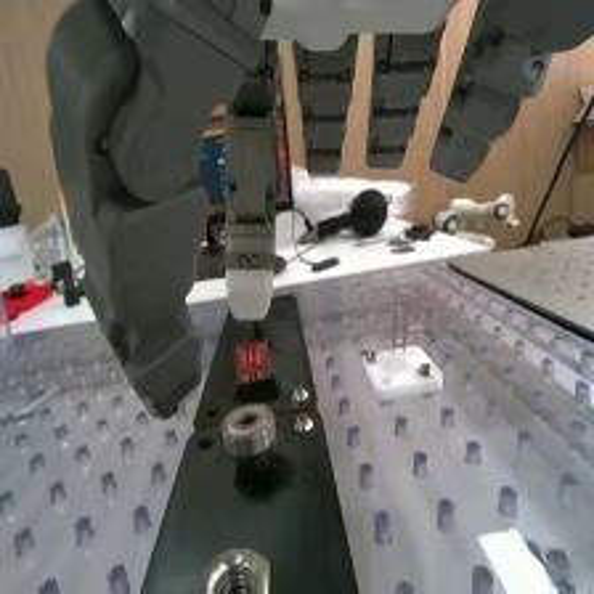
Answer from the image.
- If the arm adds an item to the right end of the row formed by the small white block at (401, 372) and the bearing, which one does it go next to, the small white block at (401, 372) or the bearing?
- the small white block
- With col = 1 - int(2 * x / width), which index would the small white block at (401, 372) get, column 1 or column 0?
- column 0
